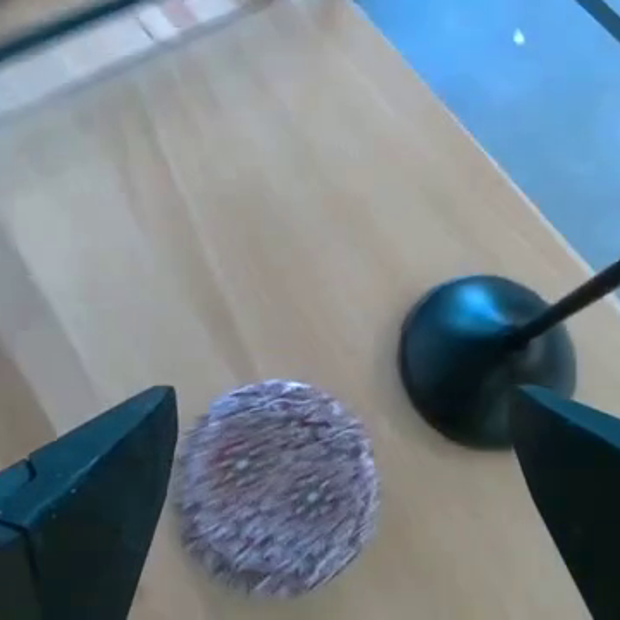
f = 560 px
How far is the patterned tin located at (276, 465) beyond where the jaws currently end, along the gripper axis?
1.6 in ahead.
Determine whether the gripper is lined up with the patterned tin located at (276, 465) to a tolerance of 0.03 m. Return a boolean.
False
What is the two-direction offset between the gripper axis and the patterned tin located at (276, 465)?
You'd move 0.7 in left and 1.7 in down.
